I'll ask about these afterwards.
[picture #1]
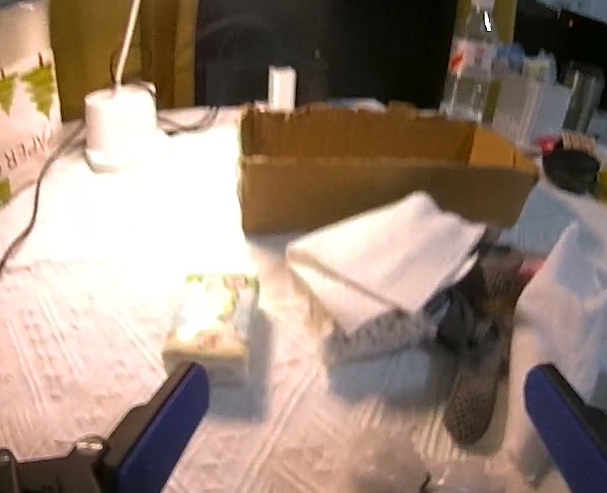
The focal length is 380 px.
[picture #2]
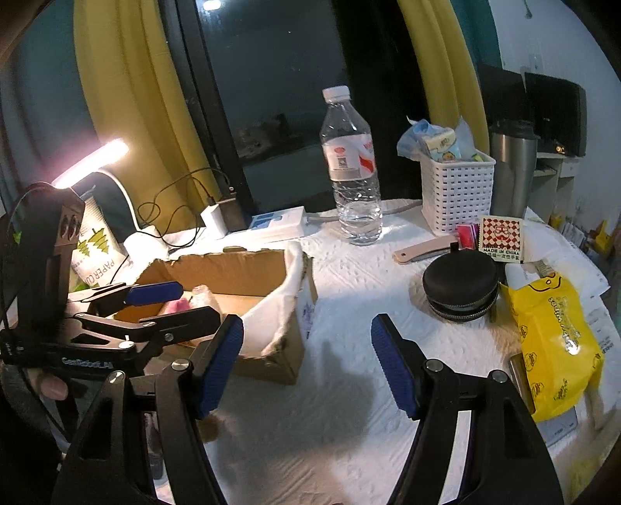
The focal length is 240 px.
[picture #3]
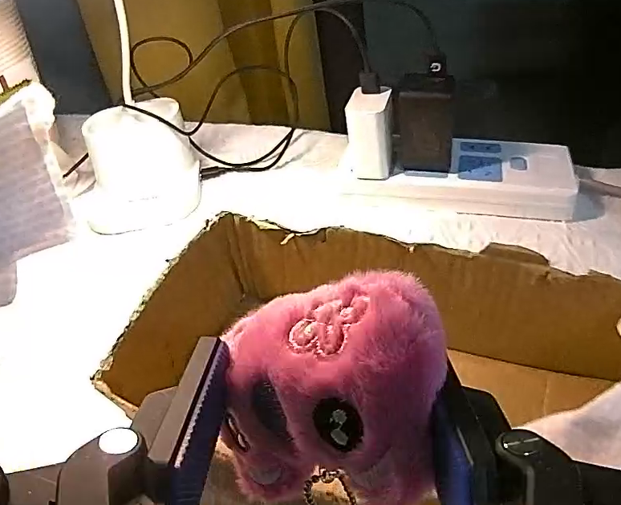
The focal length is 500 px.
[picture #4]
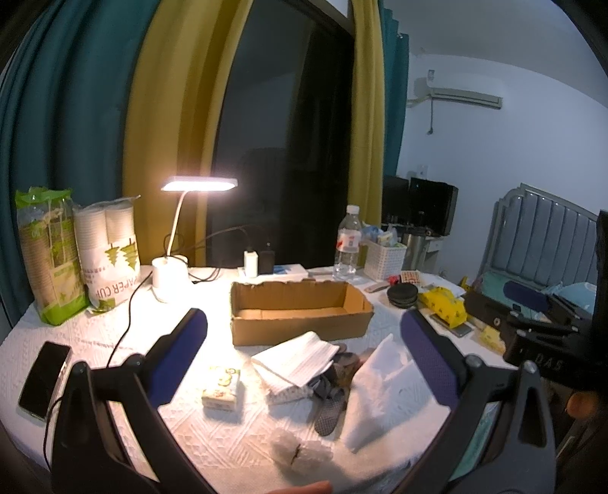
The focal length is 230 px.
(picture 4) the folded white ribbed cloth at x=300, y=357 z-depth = 0.306 m
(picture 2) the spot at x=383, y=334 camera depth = 0.099 m
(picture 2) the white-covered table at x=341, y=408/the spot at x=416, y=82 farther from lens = the spot at x=416, y=82
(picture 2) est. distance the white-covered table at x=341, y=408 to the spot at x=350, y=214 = 0.244 m
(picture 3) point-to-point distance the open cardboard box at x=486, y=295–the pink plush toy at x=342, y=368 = 0.165 m
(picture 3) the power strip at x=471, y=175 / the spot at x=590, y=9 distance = 0.569 m
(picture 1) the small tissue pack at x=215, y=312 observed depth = 0.201 m
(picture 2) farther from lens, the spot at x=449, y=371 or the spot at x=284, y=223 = the spot at x=284, y=223
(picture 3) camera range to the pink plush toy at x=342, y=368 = 0.094 m
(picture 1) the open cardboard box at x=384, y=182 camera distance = 0.278 m
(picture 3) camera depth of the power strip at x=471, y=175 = 0.353 m
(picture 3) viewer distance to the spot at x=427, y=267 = 0.245 m
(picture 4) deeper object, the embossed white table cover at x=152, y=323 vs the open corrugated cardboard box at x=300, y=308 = the open corrugated cardboard box
